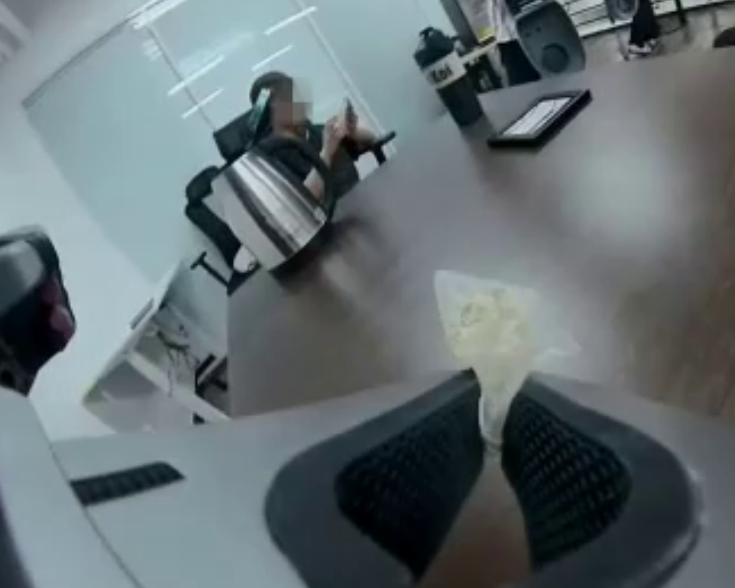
Pixel (198, 305) is further than pixel (695, 98) by how much in centimeters? Roughly is fine. Leave out the unit. 260
From the camera, how far is pixel (198, 116) in centimeters? Roughly is fine. Leave out the unit. 245
What distance separates pixel (731, 148) from the camera in centimeters? Roughly is fine. Leave out the unit. 16
What's the depth of pixel (237, 60) in this frame in centimeters? Roughly is fine. Leave out the unit. 238
Which has more distance from the camera: pixel (659, 76) or pixel (620, 234)? pixel (659, 76)
